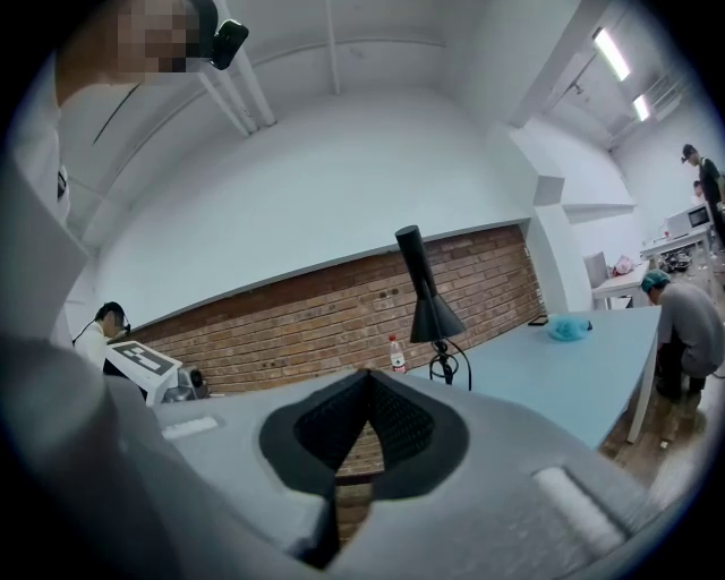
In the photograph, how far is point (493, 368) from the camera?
1.884 feet

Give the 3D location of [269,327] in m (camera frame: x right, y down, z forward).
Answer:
(-0.560, 0.241, 0.905)

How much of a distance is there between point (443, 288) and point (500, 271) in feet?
1.418

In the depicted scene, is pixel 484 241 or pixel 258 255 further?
pixel 484 241

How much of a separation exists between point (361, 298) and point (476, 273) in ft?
2.318

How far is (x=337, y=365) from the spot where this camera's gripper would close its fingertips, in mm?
868

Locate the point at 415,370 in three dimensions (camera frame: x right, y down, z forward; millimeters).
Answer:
(264, 447, 832)

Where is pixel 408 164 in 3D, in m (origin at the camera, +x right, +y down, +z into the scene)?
(0.264, -0.747, 0.903)

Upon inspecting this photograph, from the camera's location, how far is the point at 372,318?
910mm

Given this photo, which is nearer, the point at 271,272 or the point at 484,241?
the point at 271,272

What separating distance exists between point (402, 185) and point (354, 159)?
352 mm

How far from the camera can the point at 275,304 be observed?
0.923m

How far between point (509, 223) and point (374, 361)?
121.3cm

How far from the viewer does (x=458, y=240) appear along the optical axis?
96.0 centimetres

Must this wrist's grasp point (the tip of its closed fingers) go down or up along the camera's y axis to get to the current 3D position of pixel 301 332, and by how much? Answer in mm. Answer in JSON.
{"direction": "down", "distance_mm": 203}

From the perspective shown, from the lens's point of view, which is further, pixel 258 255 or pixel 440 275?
pixel 440 275

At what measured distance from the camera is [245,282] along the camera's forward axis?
816 millimetres

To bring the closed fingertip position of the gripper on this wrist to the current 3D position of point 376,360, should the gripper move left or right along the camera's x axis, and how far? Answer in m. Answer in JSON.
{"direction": "right", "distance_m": 0.068}

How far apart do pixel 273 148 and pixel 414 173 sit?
0.998 metres

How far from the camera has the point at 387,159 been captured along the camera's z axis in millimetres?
910

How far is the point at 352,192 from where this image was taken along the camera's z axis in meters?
0.877

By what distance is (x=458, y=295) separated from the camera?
3.012ft

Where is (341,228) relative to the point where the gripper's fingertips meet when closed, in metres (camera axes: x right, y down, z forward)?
(-0.115, -0.353, 0.742)

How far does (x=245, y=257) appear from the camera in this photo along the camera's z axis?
83.5cm

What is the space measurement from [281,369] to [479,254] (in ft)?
4.530
